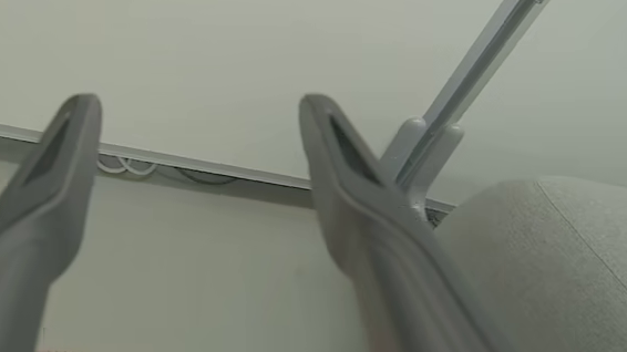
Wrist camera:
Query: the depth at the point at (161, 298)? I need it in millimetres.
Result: about 707 millimetres
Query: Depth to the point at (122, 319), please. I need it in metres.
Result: about 0.66 metres
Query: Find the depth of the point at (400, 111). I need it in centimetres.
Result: about 87 centimetres
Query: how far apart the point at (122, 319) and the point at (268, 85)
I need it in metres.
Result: about 0.36 metres
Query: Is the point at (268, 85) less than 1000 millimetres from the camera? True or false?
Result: true
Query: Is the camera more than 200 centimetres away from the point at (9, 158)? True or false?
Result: false
